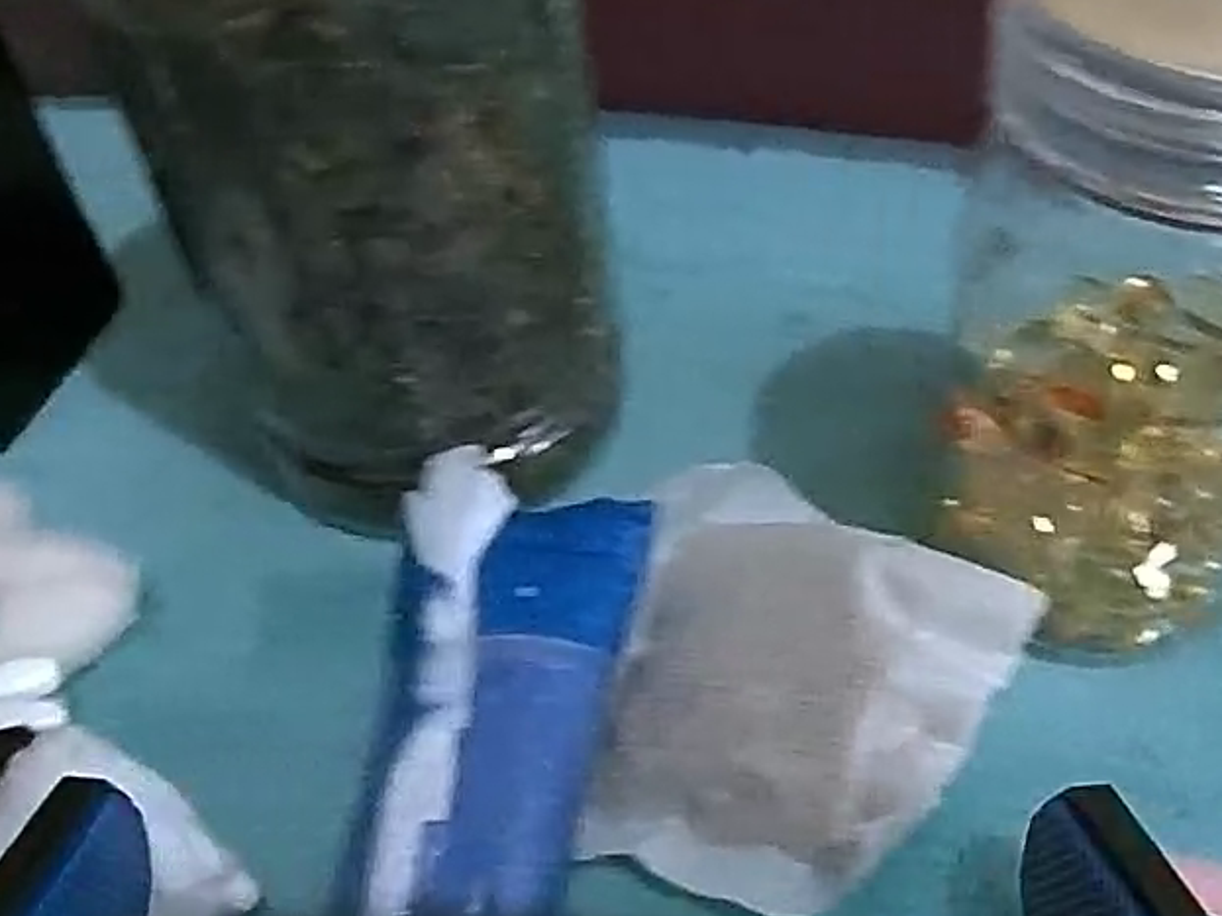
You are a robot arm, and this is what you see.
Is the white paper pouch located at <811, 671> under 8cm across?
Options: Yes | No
Yes
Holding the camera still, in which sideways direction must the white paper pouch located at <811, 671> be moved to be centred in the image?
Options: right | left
left
